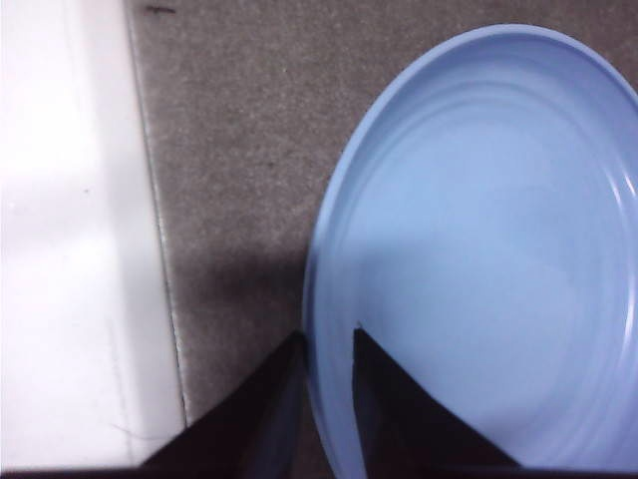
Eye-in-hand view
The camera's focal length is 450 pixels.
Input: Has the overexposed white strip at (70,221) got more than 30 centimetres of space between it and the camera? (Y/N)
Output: N
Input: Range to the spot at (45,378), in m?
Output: Approximately 0.126 metres
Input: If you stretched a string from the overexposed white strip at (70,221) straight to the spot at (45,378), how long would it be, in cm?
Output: Approximately 4.5 centimetres
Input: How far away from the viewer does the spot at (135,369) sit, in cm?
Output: Approximately 13.6 centimetres
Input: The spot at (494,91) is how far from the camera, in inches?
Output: Approximately 6.5 inches
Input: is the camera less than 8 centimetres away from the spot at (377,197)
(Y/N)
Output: N
